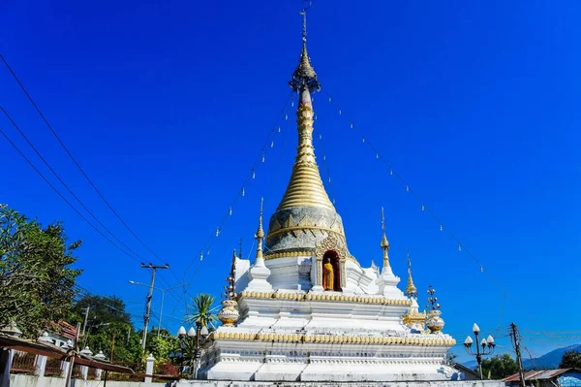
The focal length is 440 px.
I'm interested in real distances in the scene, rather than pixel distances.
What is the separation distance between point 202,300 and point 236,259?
15.2 m

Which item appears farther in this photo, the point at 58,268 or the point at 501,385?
the point at 58,268

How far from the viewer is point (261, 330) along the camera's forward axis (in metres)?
17.3

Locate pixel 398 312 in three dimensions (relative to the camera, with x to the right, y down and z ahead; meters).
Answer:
(5.13, 5.66, 20.83)

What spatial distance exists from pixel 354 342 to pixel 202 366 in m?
7.19

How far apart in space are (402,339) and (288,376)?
512 centimetres

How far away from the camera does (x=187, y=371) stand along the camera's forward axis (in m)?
30.3

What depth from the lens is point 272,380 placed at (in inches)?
613

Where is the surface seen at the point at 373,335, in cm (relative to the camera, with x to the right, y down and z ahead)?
(342, 583, 1809)

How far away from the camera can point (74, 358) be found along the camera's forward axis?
13703mm

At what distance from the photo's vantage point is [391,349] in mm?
17922

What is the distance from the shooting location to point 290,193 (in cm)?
2534

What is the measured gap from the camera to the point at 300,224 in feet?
76.7

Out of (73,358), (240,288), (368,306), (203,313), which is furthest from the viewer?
(203,313)

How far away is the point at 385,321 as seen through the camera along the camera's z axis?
67.3 ft

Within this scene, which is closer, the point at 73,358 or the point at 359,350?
the point at 73,358

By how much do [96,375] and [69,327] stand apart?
21.7 m

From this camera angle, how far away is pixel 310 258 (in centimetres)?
2184

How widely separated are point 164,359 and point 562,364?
40476 mm

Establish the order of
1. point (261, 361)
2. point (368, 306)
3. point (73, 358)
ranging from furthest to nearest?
1. point (368, 306)
2. point (261, 361)
3. point (73, 358)

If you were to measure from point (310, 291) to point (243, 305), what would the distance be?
3.09 metres

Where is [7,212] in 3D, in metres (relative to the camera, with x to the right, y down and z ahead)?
(-10.06, 0.69, 15.58)

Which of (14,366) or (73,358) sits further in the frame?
(14,366)
